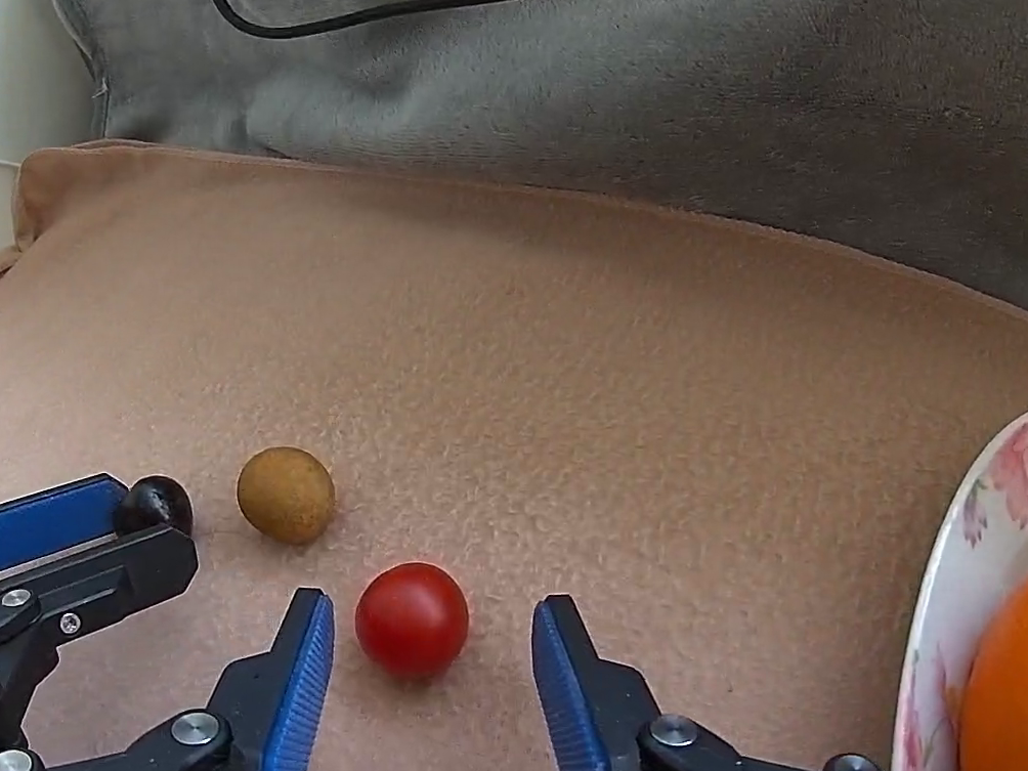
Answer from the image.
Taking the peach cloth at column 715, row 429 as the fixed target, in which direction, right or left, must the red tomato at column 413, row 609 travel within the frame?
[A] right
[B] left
A
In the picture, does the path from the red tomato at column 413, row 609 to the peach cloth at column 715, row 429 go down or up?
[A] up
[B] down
A
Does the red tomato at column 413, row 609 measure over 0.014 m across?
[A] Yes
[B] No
A
